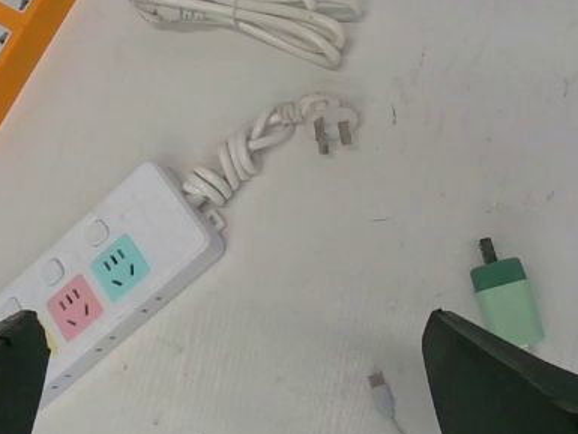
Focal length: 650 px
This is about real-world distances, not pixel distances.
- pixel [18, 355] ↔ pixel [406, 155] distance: 32.2 centimetres
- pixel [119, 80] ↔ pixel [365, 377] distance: 28.1 centimetres
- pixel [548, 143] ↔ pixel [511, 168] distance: 2.5 centimetres
